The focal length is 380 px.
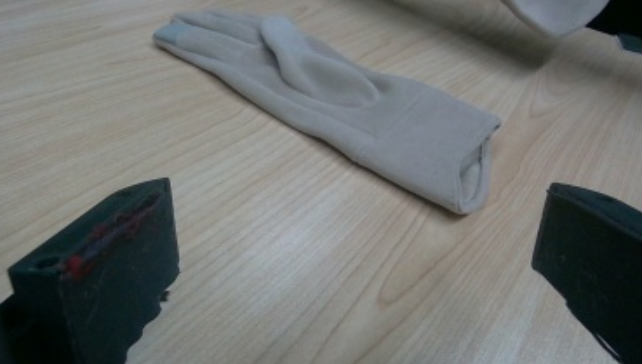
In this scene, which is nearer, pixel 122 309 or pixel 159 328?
pixel 122 309

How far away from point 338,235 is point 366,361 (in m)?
0.053

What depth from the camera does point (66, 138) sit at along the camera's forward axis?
189 millimetres

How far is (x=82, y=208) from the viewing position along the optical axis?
0.158m

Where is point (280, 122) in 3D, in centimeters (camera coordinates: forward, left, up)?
(21.9, 2.3, 3.4)

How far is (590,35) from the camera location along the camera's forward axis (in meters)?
0.390

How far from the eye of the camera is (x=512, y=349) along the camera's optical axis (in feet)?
0.436

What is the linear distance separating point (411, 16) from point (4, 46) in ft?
1.087

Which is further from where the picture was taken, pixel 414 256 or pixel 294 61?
pixel 294 61

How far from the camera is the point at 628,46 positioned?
1.212ft

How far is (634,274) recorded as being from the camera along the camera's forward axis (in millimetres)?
65

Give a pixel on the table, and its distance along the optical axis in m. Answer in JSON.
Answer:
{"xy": [82, 105], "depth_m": 0.211}

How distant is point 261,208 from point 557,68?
0.957 ft

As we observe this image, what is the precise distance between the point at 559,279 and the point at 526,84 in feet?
0.823

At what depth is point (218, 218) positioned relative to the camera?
0.532 feet

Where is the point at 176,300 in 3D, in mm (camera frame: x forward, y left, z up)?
(133, 51, -42)

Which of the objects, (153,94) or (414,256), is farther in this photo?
(153,94)

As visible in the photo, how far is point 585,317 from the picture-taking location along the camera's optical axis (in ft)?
0.250
